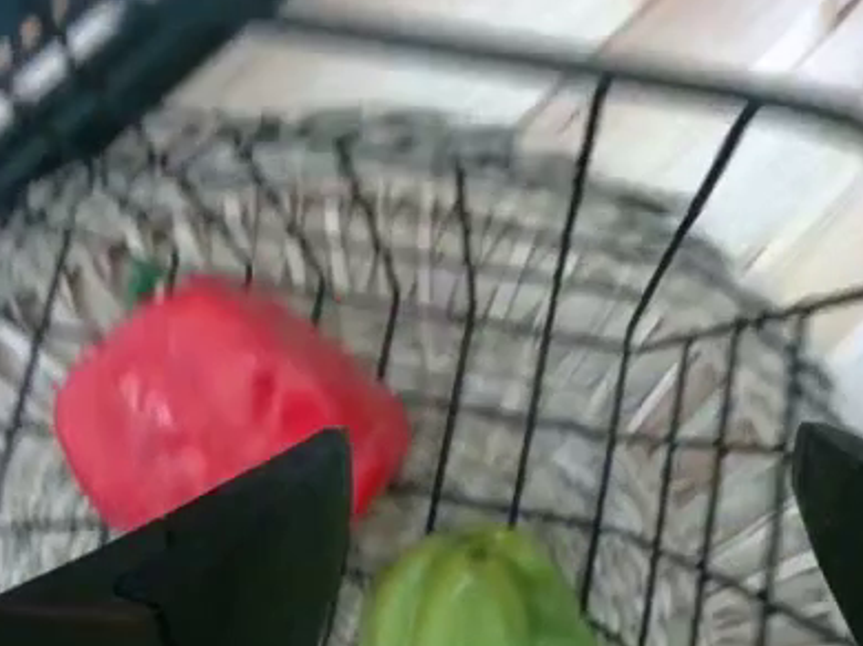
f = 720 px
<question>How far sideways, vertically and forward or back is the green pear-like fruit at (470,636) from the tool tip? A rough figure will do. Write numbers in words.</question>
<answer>One inch to the left, three inches down, one inch forward</answer>
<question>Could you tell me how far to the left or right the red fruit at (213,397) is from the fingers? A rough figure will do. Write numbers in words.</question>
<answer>Three inches to the left</answer>
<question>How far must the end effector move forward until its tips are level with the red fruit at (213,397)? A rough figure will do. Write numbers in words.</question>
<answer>Two inches</answer>
